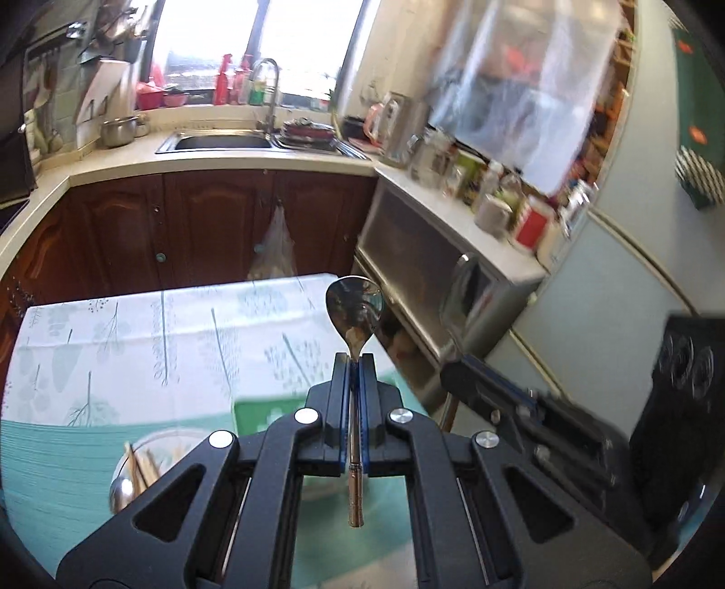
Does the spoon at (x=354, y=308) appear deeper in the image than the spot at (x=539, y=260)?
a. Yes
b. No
b.
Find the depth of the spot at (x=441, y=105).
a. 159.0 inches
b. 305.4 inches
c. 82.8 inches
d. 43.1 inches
d.
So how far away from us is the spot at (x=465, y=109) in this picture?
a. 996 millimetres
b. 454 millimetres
a.
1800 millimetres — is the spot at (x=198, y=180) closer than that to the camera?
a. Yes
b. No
a.
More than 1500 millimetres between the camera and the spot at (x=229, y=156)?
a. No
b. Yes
a.
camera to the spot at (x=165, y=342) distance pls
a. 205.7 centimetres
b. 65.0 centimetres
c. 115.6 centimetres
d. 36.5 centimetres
d.
